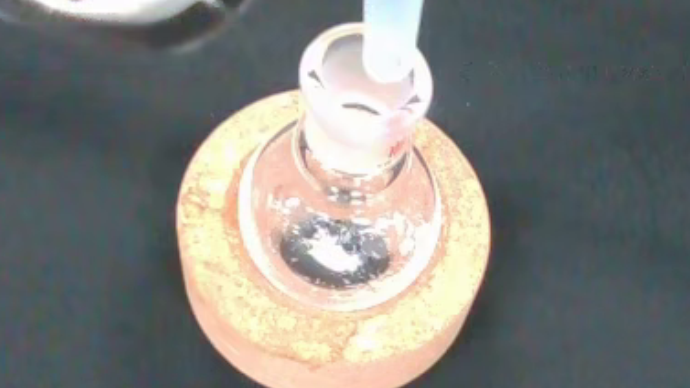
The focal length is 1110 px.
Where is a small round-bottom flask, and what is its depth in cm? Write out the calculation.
Pixel: (337, 193)
Opposite edges: (275, 135), (440, 218)
Size in the image = √((440 - 275)² + (218 - 135)²) = 185 px
Actual size ≈ 4.5 cm
Depth = focal length × actual size / size in the image = 1110 × 4.5 / 185 = 27.0 cm
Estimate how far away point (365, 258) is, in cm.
27.1
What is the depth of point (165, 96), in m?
0.317
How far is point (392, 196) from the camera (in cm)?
26.1
